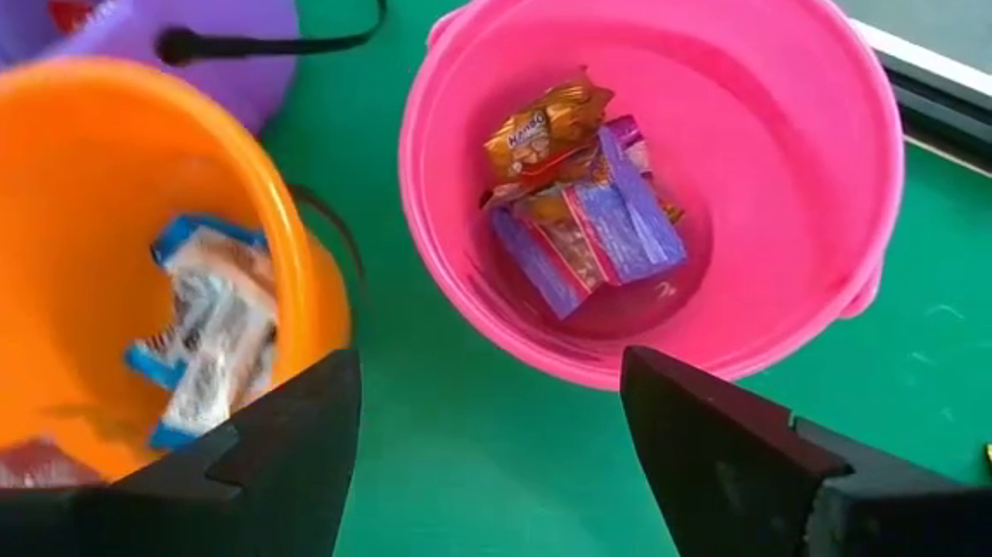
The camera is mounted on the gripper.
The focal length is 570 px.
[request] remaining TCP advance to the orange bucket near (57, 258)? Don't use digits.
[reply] One hundred thirty-five millimetres.
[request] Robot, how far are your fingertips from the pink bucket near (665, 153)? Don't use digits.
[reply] One hundred ninety-nine millimetres.
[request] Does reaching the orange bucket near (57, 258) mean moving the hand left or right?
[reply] Left.
